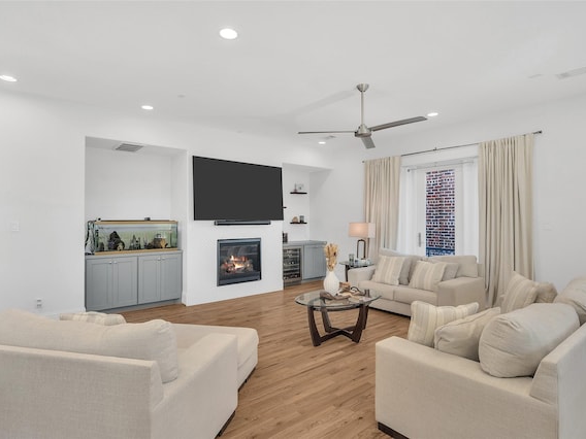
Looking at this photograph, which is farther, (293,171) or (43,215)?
(293,171)

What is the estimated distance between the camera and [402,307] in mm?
4640

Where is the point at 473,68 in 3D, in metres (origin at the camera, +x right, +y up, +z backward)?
(1.76, 1.48, -3.41)

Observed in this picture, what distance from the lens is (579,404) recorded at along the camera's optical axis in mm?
1688

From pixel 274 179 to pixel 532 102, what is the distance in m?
3.98

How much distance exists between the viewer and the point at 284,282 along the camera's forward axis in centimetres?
684

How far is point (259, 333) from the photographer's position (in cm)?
407

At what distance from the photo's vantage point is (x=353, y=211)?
23.1 feet

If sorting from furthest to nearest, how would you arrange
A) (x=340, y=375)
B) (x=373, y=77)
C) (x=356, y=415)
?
(x=373, y=77), (x=340, y=375), (x=356, y=415)

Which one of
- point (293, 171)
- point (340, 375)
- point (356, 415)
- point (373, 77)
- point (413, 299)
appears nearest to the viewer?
point (356, 415)

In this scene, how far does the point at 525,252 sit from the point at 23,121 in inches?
254

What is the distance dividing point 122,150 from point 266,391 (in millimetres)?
4398

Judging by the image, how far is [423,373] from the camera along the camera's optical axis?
188 cm

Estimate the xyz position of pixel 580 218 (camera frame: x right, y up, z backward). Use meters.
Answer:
(3.48, 0.01, -4.22)

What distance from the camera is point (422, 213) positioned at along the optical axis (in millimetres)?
6082

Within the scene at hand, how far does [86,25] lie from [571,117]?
5.24m

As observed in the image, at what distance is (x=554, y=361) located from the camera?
4.80 feet

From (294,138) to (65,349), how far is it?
212 inches

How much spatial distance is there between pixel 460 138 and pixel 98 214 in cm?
564

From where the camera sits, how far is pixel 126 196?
5535 mm

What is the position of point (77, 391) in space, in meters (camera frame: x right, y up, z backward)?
(-0.91, -0.73, -1.48)

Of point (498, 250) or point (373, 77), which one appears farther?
point (498, 250)

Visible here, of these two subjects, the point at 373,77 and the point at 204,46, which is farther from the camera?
the point at 373,77
